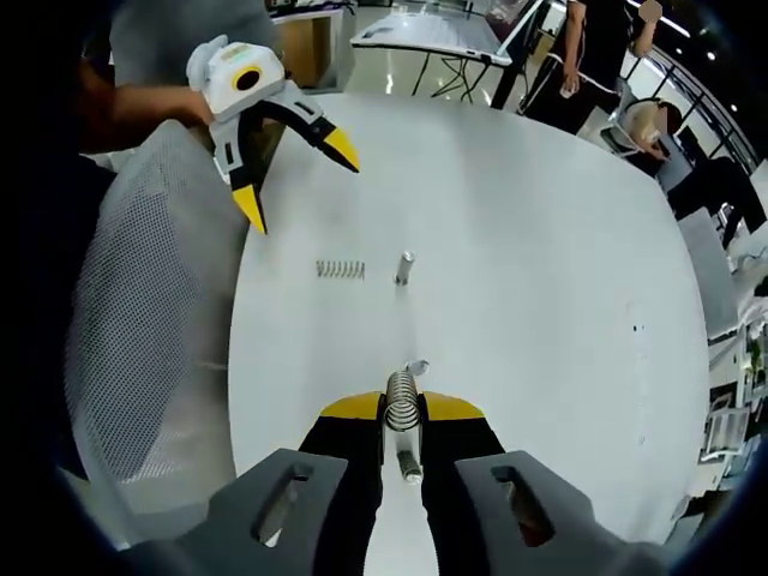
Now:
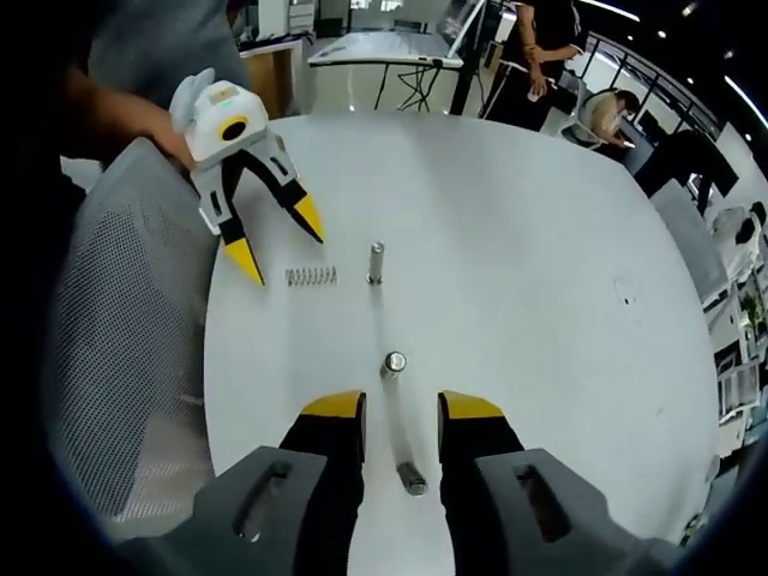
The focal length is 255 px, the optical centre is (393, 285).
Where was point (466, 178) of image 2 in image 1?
[501, 179]
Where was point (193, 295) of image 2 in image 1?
[221, 275]
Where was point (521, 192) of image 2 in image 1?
[553, 201]
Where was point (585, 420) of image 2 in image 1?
[571, 436]
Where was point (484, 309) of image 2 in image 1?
[499, 318]
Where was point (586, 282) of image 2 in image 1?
[599, 303]
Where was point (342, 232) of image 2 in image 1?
[373, 225]
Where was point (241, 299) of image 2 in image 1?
[270, 284]
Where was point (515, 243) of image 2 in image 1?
[539, 255]
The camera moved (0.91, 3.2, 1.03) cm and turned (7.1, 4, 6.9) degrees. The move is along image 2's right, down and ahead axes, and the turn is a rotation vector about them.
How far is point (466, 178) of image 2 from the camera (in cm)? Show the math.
Match in image 1: (501, 179)
Lens distortion: too large to triangulate
Depth ≈ 36.1 cm
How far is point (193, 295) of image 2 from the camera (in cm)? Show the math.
Match in image 1: (221, 275)
Lens distortion: too large to triangulate
Depth ≈ 22.5 cm
